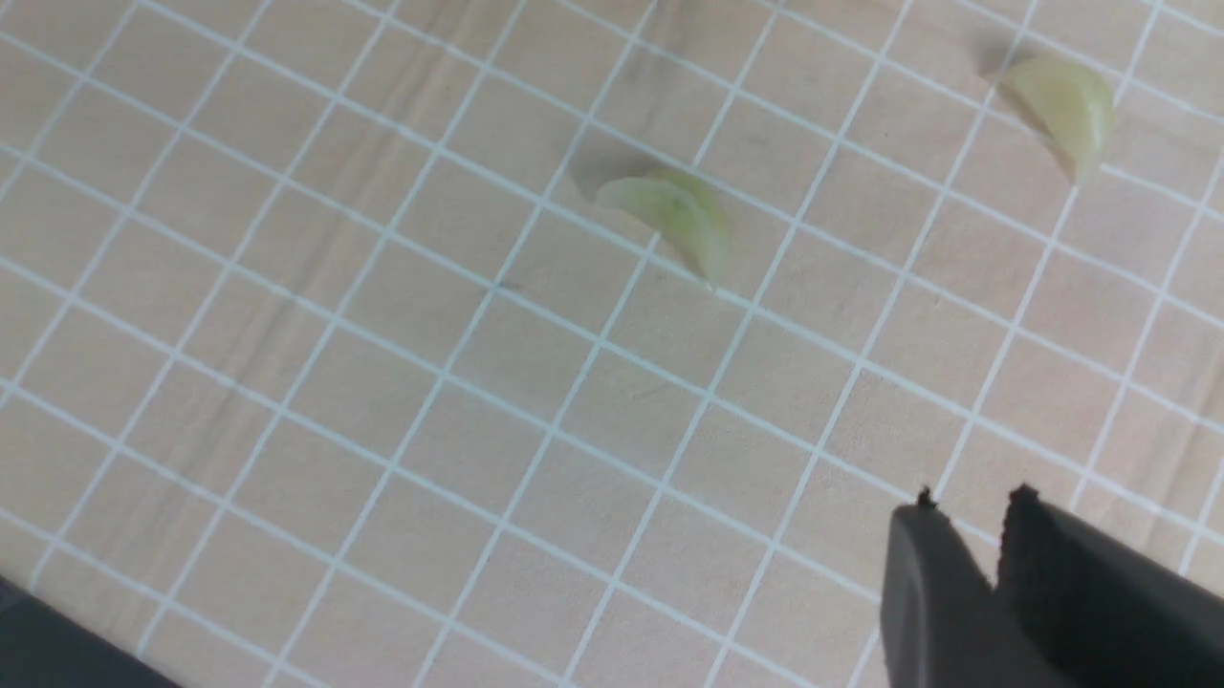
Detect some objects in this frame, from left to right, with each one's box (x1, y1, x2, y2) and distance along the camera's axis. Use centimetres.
- green vegetable piece: [596, 168, 730, 289]; 33.2 cm
- green vegetable piece: [1000, 55, 1117, 183]; 35.6 cm

